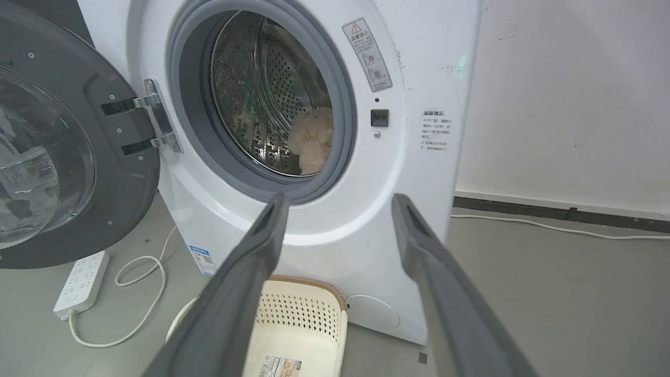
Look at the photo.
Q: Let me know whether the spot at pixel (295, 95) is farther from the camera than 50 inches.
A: Nope
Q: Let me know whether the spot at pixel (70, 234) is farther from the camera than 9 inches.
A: Yep
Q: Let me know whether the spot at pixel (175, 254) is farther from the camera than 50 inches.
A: Nope
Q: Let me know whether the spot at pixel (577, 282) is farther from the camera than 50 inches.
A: Nope
